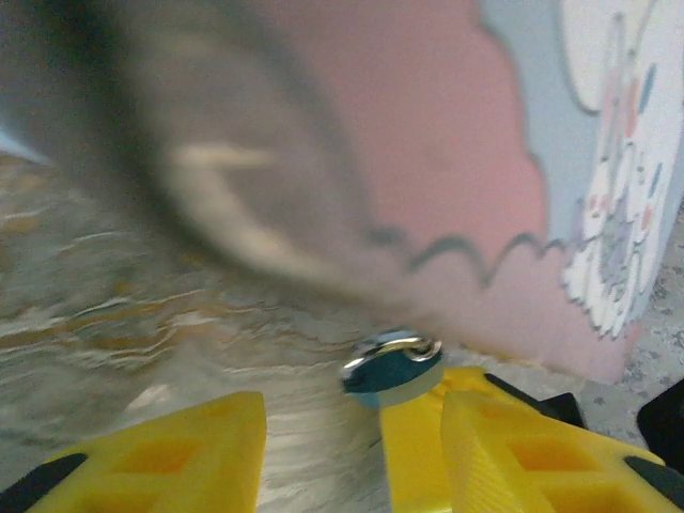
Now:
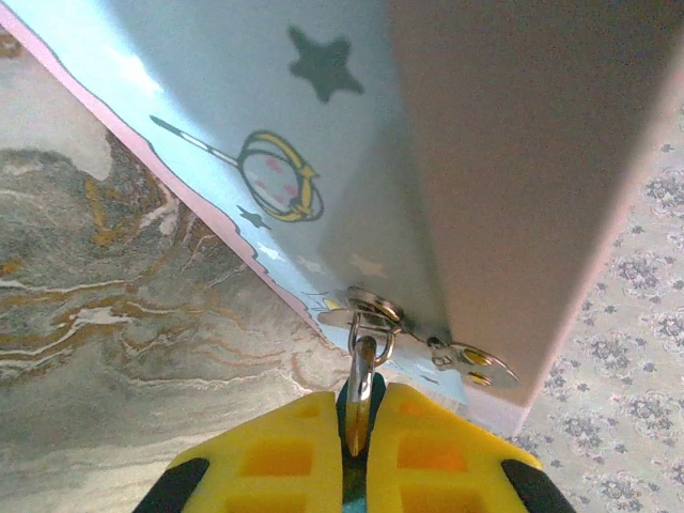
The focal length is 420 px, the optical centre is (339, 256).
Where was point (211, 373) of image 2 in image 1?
[294, 360]
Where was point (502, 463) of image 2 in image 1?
on the gripper
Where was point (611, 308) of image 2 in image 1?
out of view
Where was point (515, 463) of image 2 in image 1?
on the gripper
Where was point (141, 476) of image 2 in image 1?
hidden
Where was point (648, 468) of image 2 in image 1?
out of view
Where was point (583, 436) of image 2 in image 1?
out of view
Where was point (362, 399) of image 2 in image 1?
moved
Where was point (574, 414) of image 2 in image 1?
out of view
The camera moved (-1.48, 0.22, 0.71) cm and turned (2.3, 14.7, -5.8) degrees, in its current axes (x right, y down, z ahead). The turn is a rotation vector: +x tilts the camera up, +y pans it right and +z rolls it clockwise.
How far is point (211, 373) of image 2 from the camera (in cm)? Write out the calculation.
Match in image 1: (294, 360)
Lens distortion: small
Corrected for the turn = (294, 360) rotated by (-2.3, -14.7, 5.8) degrees = (166, 375)
Disparity in x = 166 - 211 = -45 px
Pixels from centre = 166 - 339 = -173 px
Depth = (focal length * move right - pixels from centre * move ahead) / disparity = (420 * (-1.48) - (-173) * 0.71) / (-45) = (-621.6 - (-122.83)) / (-45) = -498.77 / (-45) = 11.1 cm
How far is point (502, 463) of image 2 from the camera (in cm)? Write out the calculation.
Match in image 1: it moves with the camera, so can't triangulate
Depth by eye ≈ 6.1 cm
